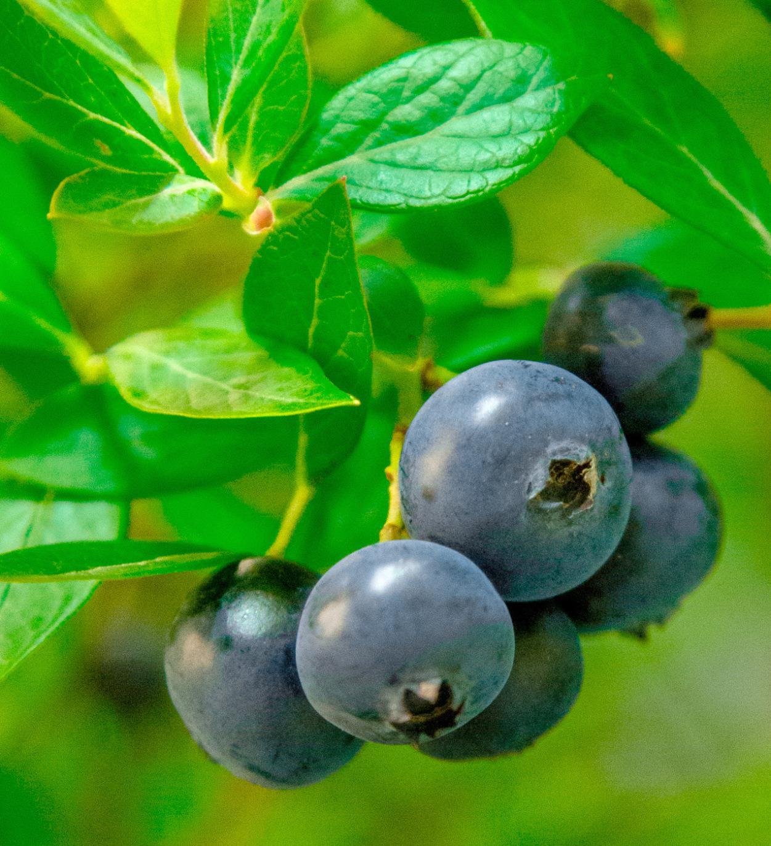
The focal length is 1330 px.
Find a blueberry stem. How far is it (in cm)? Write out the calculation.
Position in the image: (295, 501)
Endpoints: (280, 557), (301, 418)
Apparent size = sqrt((301 - 280)**2 + (557 - 418)**2) = 141 px
Real size ~ 1.0 cm
Distance = focal length * real size / apparent size = 1330 * 1.0 / 141 = 9.4 cm
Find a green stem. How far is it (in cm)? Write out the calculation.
Position in the image: (196, 149)
Endpoints: (166, 69), (247, 215)
Apparent size = sqrt((247 - 166)**2 + (215 - 69)**2) = 167 px
Real size ~ 1.1 cm
Distance = focal length * real size / apparent size = 1330 * 1.1 / 167 = 8.8 cm
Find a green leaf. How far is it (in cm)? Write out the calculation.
Position in the image: (439, 125)
Endpoints: (283, 176), (596, 82)
Apparent size = sqrt((596 - 283)**2 + (176 - 82)**2) = 327 px
Real size ~ 2.2 cm
Distance = focal length * real size / apparent size = 1330 * 2.2 / 327 = 8.9 cm
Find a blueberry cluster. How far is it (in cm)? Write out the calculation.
Position in the image: (475, 556)
Endpoints: (229, 767), (707, 340)
Apparent size = sqrt((707 - 229)**2 + (767 - 340)**2) = 641 px
Real size ~ 4.0 cm
Distance = focal length * real size / apparent size = 1330 * 4.0 / 641 = 8.3 cm
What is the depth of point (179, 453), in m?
0.10
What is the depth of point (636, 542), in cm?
9.4
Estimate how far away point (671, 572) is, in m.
0.09
